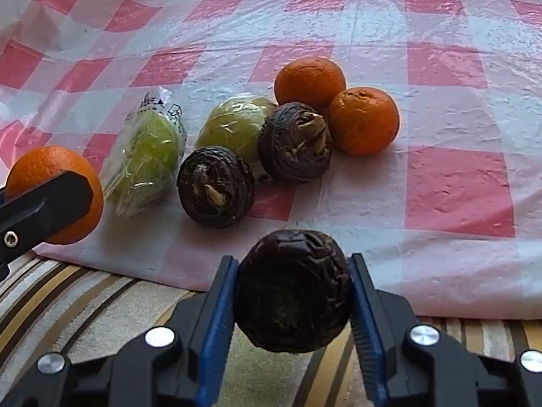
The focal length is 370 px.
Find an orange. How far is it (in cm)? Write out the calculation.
Location: (364, 117)
Edges: (363, 87), (363, 154)
Span in the image = 154 - 87 = 67 px
Actual span ≈ 3.5 cm
Distance from the camera = focal length * actual span / span in the image = 370 * 3.5 / 67 = 19.3 cm
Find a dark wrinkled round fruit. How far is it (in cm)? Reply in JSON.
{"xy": [293, 291], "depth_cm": 10.1}
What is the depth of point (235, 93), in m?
0.260
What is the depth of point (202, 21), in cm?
35.2
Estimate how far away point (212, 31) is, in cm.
33.2
